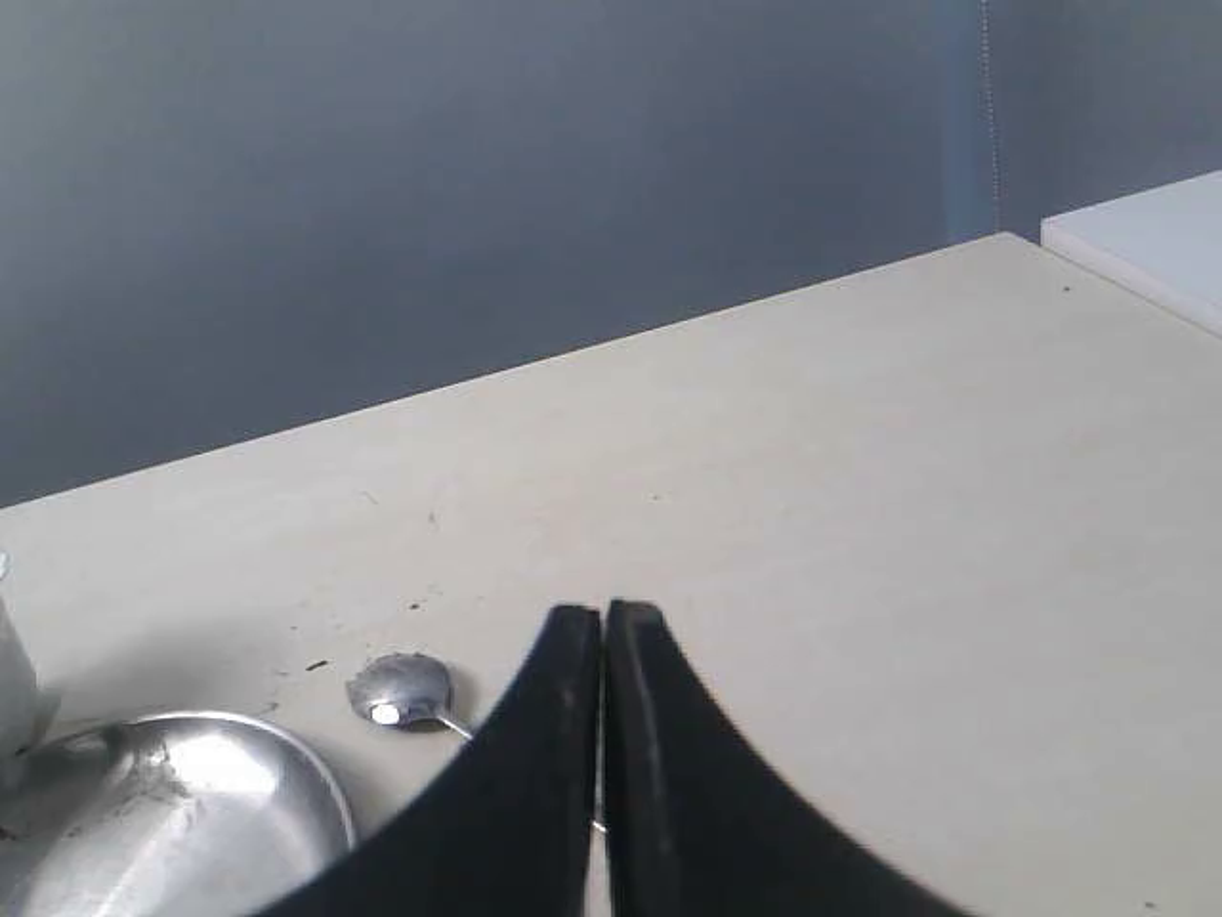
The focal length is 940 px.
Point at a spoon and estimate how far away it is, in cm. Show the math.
Position in the image: (401, 692)
Opposite edges: (406, 728), (419, 654)
Span in pixels = sqrt((419 - 406)^2 + (728 - 654)^2) = 75 px
Real span ≈ 3.5 cm
Distance = focal length * real span / span in pixels = 940 * 3.5 / 75 = 43.9 cm
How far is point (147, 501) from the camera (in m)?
0.645
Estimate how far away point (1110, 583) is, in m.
0.379
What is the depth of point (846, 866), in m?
0.065
